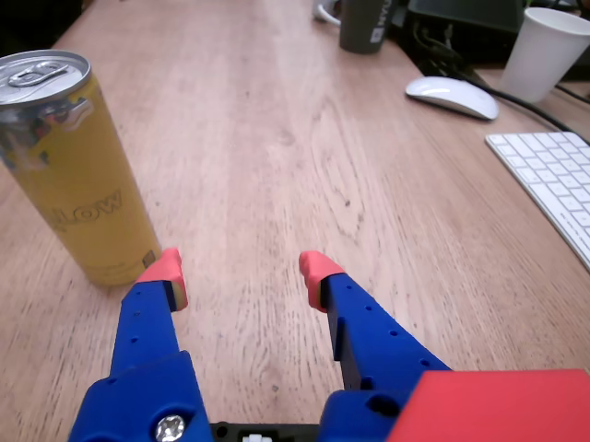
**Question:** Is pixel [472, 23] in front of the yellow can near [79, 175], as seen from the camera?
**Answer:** No.

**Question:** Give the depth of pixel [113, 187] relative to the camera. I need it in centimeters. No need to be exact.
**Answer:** ~18 cm.

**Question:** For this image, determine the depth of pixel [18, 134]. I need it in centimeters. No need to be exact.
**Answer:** ~14 cm.

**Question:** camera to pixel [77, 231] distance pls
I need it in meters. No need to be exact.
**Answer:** ~0.19 m.

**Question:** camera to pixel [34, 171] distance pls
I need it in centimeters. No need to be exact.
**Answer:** ~15 cm.

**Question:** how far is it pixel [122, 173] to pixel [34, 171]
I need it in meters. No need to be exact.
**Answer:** ~0.04 m.

